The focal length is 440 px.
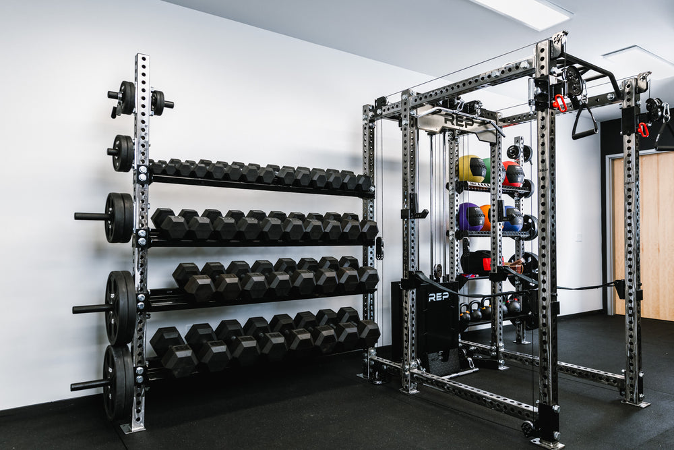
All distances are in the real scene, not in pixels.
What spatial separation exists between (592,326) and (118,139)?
5.22 m

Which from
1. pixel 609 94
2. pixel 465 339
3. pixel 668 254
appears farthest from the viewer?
pixel 668 254

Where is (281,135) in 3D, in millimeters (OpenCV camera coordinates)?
(-436, -702, 3473)

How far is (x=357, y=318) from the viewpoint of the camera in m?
3.11

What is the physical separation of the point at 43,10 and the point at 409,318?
9.53 ft

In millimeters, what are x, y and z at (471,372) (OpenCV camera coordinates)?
(1012, 1111, 3336)

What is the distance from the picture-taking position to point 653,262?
18.5 ft

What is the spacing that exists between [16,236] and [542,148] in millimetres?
2874

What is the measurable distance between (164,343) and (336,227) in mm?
1258

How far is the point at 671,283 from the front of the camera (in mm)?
5492

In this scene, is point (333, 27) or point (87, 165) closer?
point (87, 165)

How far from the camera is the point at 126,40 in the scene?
287 centimetres

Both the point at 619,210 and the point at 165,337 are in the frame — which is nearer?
the point at 165,337

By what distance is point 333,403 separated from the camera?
2730 millimetres

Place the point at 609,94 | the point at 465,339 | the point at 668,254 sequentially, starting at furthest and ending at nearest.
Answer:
the point at 668,254, the point at 465,339, the point at 609,94

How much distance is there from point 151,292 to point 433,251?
226 cm

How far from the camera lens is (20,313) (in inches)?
99.0

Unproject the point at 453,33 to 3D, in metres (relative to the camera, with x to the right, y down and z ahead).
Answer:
(0.90, -1.47, 3.40)

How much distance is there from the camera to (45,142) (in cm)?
261

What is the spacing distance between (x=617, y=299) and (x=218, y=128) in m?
5.64

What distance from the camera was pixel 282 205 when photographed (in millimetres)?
3436

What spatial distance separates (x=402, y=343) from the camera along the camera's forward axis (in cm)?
339

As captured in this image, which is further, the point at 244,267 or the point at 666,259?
the point at 666,259
